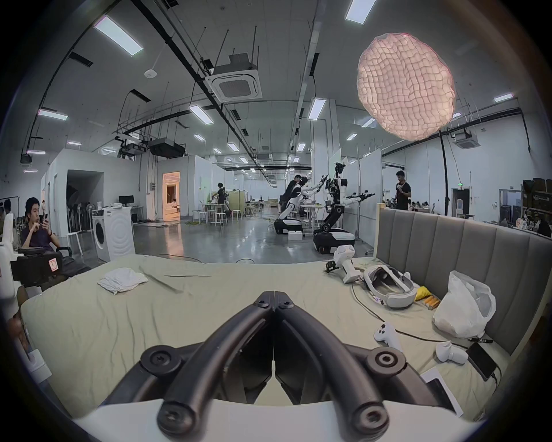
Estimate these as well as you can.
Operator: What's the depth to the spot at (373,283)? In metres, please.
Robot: I'd estimate 0.672 m.
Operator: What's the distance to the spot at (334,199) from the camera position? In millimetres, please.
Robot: Estimated at 2651 mm.
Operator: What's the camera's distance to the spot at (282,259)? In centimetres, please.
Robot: It's about 243.6 cm away.
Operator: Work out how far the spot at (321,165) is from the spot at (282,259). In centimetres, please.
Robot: Roughly 451.1 cm in a straight line.
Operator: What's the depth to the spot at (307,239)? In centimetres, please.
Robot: Maybe 355.7 cm.
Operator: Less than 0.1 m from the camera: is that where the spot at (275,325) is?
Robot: yep
